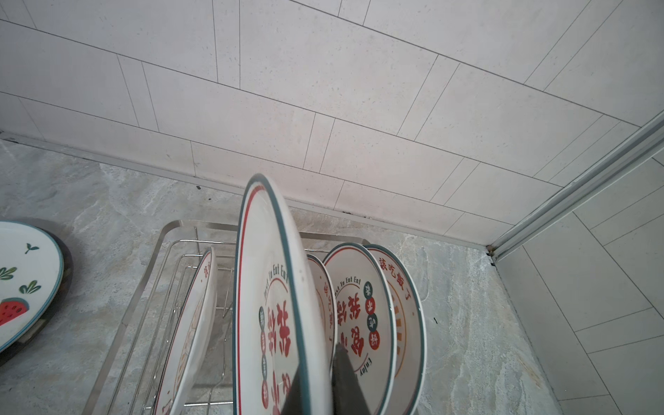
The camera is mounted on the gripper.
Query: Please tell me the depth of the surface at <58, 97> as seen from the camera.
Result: About 42.2 centimeters
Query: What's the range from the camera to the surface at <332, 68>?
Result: About 39.8 centimeters
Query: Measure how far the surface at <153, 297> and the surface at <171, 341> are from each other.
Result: About 7.7 centimeters
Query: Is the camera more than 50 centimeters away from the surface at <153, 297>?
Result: No
